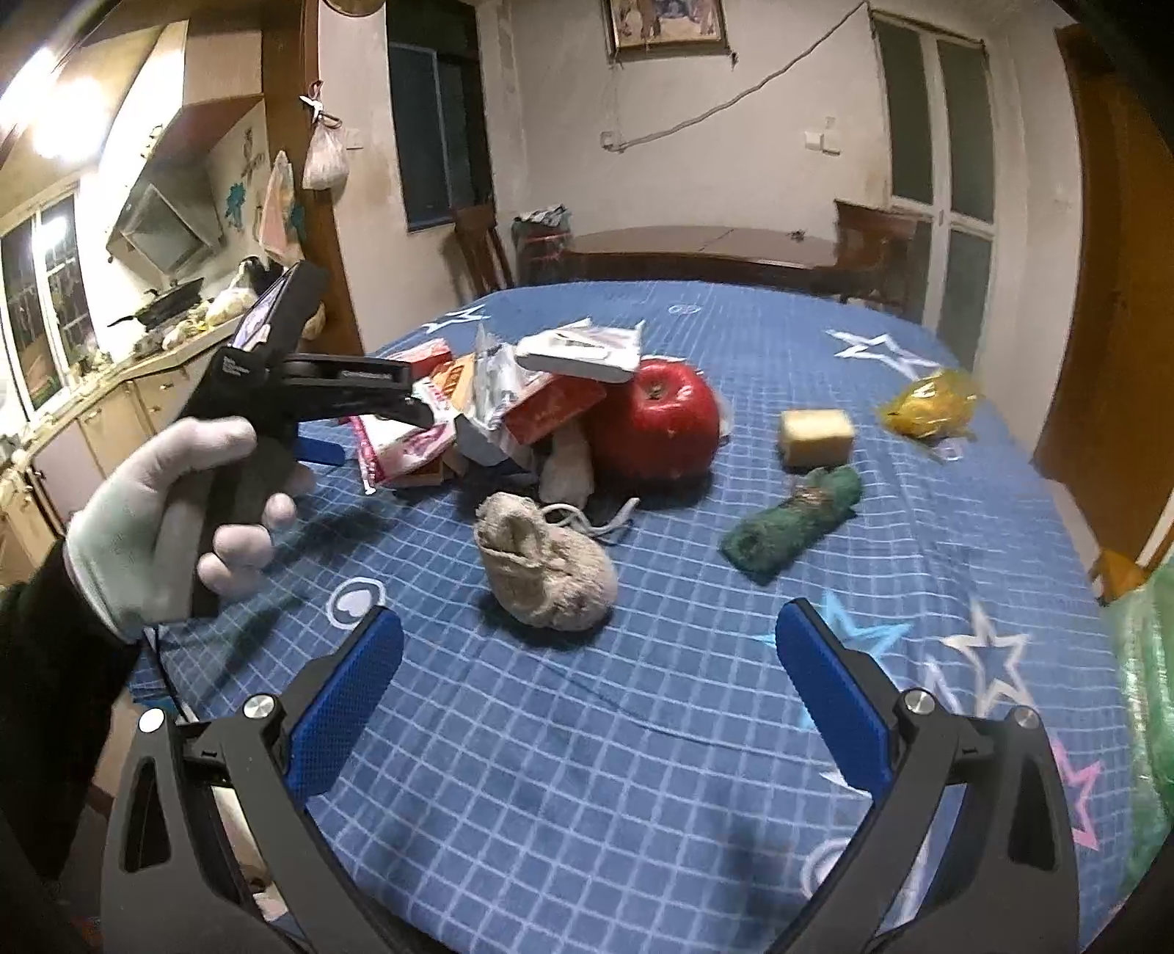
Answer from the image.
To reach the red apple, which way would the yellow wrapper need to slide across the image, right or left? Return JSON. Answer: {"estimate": "left"}
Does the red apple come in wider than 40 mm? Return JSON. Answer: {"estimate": true}
